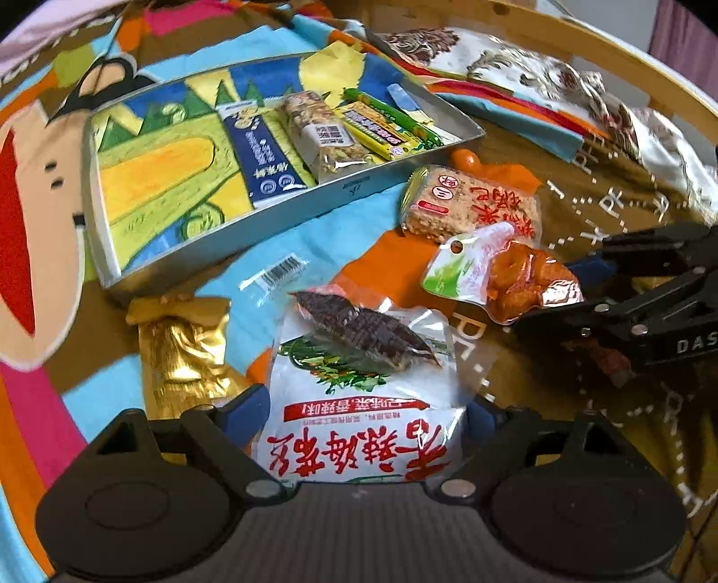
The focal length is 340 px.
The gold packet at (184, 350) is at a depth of 6.3 inches.
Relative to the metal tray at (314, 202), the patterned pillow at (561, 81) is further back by 4.6 inches.
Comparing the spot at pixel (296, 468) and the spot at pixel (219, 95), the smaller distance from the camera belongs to the spot at pixel (296, 468).
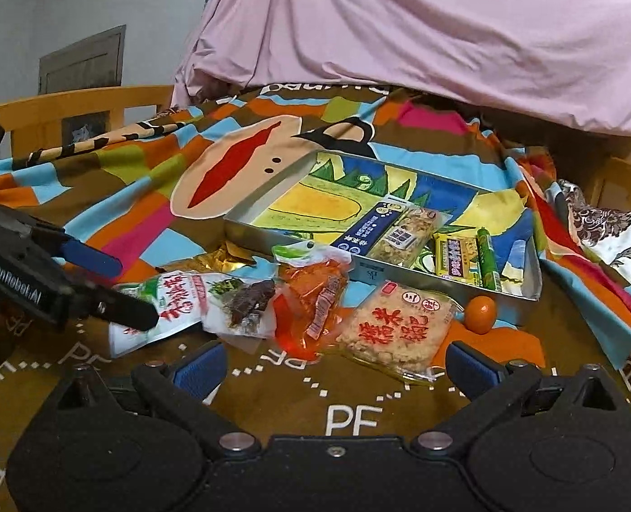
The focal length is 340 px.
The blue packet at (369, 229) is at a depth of 16.2 inches.
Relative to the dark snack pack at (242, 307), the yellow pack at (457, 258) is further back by 4.1 inches.
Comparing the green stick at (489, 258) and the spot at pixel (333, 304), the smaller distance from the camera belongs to the spot at pixel (333, 304).
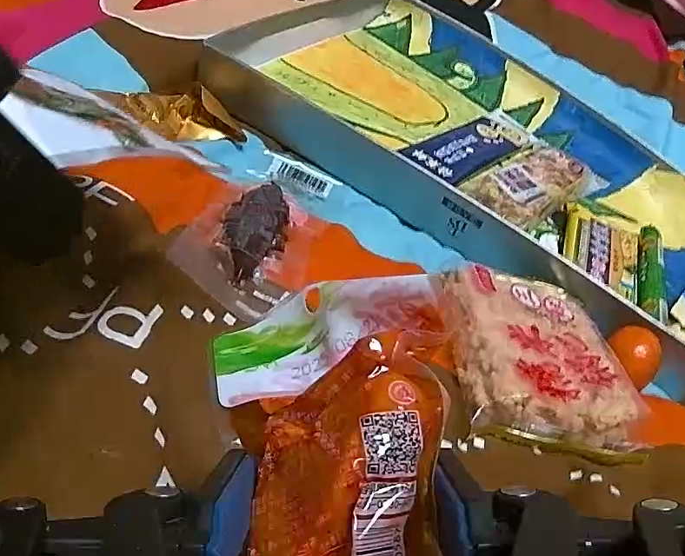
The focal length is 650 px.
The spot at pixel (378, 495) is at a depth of 4.8 inches.
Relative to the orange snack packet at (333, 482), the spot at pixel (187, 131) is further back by 8.1 inches.
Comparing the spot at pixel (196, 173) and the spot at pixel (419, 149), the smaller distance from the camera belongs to the spot at pixel (196, 173).
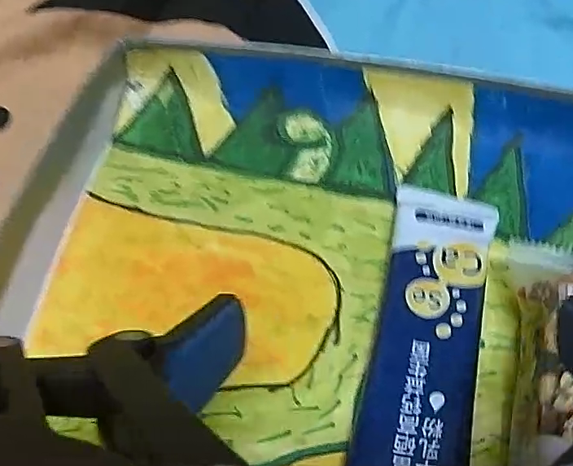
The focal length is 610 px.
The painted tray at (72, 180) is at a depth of 10.1 inches.
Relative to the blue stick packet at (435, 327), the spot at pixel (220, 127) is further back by 2.8 inches.
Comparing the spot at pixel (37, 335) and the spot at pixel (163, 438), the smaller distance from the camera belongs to the spot at pixel (163, 438).
